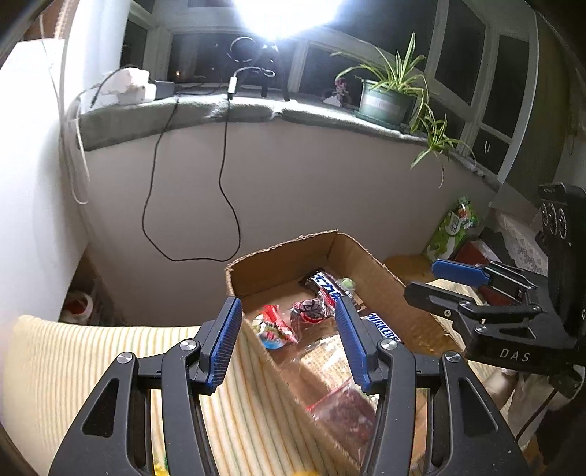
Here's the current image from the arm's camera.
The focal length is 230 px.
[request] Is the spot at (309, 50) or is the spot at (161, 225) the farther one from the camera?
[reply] The spot at (309, 50), it's more distant.
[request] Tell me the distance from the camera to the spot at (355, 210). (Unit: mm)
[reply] The spot at (355, 210) sits about 582 mm away.
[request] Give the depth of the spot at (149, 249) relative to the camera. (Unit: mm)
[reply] It's roughly 465 mm from the lens.
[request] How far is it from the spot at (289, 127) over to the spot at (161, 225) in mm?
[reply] It comes to 338 mm.
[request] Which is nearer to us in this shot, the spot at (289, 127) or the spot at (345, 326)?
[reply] That's the spot at (345, 326).
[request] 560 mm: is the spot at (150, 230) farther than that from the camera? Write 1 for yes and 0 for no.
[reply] 0
